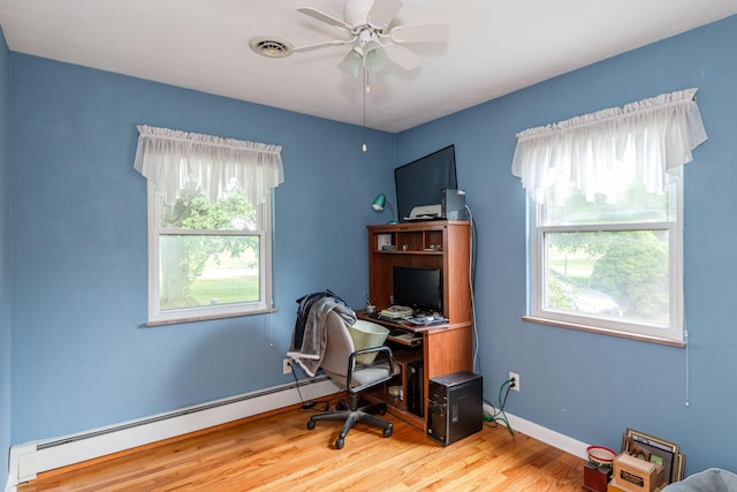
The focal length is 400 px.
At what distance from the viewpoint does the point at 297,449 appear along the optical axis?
2688 millimetres

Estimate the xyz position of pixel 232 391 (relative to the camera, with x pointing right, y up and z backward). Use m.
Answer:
(-1.06, -1.12, -3.12)

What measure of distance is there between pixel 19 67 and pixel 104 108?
0.45 metres

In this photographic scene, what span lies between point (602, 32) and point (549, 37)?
0.26 metres

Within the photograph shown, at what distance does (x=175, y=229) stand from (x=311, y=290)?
1.21 m

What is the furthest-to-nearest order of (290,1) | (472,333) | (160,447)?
(472,333), (160,447), (290,1)

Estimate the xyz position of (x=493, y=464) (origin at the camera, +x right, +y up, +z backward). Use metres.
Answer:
(0.78, -1.36, -2.50)

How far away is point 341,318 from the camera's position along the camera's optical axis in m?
2.68

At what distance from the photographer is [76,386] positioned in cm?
253

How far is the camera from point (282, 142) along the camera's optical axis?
3385mm

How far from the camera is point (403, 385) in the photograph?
3178mm

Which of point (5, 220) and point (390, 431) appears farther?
point (390, 431)

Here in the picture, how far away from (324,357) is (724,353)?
7.41ft

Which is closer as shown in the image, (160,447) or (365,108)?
(160,447)

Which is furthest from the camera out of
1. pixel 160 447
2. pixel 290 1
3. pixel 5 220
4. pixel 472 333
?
pixel 472 333

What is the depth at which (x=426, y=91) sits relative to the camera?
299cm

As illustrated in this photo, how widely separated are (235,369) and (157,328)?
67 cm

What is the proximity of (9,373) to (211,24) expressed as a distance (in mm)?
2279

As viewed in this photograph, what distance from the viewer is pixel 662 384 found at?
87.8 inches

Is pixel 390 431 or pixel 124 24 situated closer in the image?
pixel 124 24

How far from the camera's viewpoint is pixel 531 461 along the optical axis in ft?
8.32

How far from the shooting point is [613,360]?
2432 millimetres

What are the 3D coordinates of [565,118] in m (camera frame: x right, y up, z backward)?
(1.31, 0.85, -2.67)
